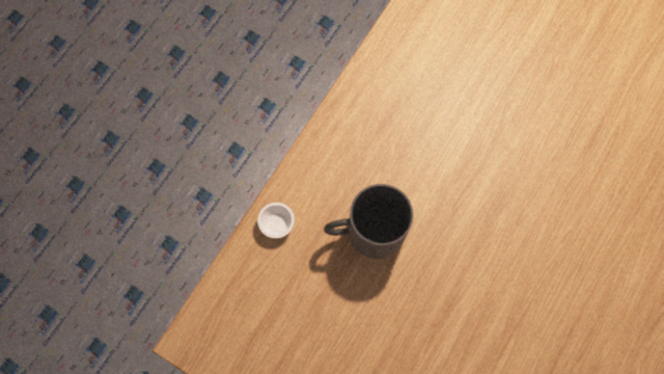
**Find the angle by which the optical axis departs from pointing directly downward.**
17 degrees.

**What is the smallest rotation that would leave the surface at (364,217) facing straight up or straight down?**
0 degrees.

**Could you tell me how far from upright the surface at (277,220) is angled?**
90 degrees.

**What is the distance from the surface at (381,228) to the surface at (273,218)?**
16.1 cm.

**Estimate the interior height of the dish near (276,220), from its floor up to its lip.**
1.9 cm.

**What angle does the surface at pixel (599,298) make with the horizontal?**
0 degrees.

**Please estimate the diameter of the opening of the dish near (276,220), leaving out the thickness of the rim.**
4.6 cm.

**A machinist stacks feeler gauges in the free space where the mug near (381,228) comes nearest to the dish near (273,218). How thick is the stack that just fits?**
5.1 cm.

